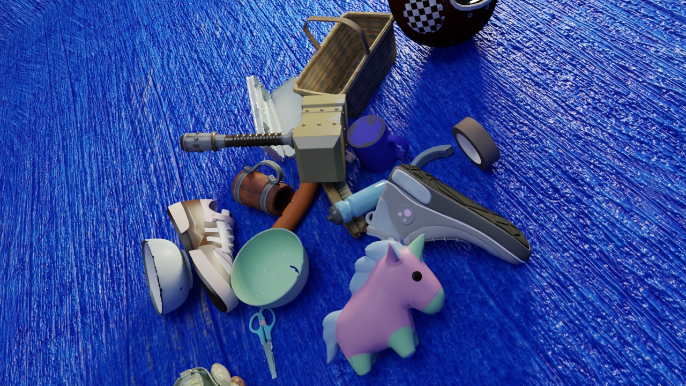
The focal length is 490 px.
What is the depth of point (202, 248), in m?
0.936
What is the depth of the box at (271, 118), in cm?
110.1
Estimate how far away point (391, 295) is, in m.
0.685
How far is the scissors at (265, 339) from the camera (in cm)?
86.7
